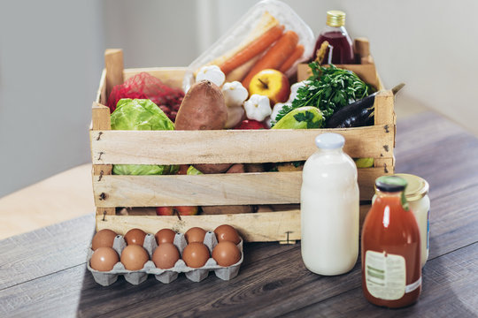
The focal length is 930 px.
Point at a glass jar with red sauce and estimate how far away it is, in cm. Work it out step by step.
Location: (391, 248)
Endpoints: (389, 176), (391, 306)
Apparent size = √((391 - 389)² + (306 - 176)²) = 130 px
Real size ≈ 18.8 cm
Distance = focal length × real size / apparent size = 930 × 18.8 / 130 = 134.5 cm
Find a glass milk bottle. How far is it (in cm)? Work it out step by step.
Location: (330, 208)
Endpoints: (328, 273), (330, 133)
Apparent size = √((330 - 328)² + (273 - 133)²) = 140 px
Real size ≈ 21.3 cm
Distance = focal length × real size / apparent size = 930 × 21.3 / 140 = 141.5 cm
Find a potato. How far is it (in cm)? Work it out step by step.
Location: (204, 116)
Endpoints: (199, 82), (211, 172)
Apparent size = √((211 - 199)² + (172 - 82)²) = 91 px
Real size ≈ 14.9 cm
Distance = focal length × real size / apparent size = 930 × 14.9 / 91 = 152.3 cm
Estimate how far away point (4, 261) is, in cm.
155.1
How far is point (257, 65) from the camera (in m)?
1.835
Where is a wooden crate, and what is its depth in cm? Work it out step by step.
Location: (217, 153)
Endpoints: (92, 161), (392, 169)
Apparent size = √((392 - 92)² + (169 - 161)²) = 300 px
Real size ≈ 48.9 cm
Distance = focal length × real size / apparent size = 930 × 48.9 / 300 = 151.6 cm
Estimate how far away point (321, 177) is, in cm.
138.9
